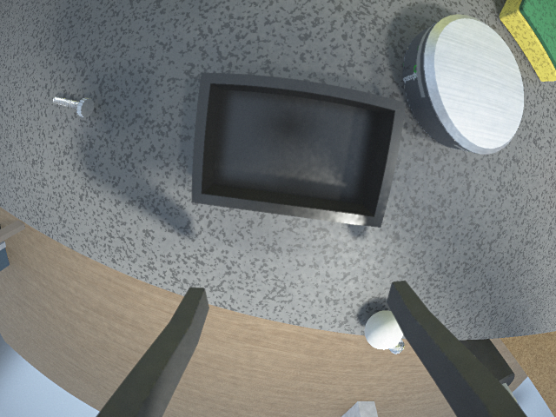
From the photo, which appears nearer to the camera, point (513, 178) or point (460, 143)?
point (460, 143)

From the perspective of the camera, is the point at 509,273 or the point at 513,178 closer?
the point at 513,178

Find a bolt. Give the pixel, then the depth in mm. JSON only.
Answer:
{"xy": [82, 107], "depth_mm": 125}

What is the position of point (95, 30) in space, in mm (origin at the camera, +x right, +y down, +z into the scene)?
(-139, -135, 118)

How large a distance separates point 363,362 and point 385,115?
1.785 metres

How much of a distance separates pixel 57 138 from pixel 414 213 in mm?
285

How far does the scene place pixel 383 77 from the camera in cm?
12.7

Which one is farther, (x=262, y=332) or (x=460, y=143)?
(x=262, y=332)

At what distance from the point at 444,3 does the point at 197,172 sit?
0.667 ft

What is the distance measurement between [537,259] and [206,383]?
2.112 meters

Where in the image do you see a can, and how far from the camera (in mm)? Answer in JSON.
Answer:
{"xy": [464, 85], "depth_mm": 94}

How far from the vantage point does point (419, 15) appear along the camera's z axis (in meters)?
0.110

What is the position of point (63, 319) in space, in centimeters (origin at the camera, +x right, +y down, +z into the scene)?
(-194.6, 100.6, 150.5)

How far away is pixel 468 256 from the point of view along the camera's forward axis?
0.163 metres

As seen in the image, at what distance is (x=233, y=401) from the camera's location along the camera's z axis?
1649mm

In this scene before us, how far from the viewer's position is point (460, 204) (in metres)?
0.150

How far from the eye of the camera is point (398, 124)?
112mm

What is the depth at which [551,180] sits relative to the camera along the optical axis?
0.136 m

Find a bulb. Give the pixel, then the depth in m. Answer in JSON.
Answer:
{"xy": [384, 332], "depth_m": 0.154}

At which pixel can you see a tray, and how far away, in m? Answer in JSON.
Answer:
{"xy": [294, 148], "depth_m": 0.141}

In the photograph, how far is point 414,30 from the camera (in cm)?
11.5
